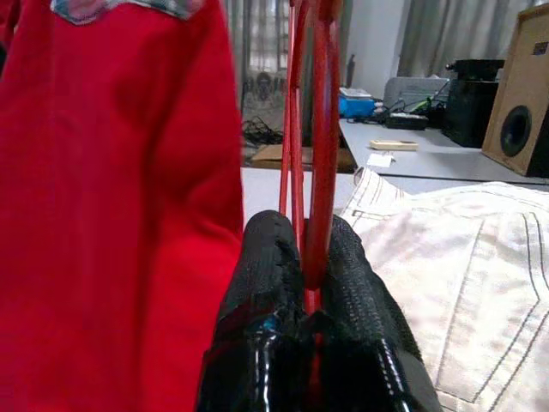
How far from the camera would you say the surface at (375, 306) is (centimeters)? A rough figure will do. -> 6 cm
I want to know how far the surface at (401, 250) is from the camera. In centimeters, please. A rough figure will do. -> 24 cm
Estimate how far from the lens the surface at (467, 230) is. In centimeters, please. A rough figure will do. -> 23 cm
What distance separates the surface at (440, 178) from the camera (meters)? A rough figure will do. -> 0.73 m
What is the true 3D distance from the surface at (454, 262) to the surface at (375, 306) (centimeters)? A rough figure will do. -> 18 cm
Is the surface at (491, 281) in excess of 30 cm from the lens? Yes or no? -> No
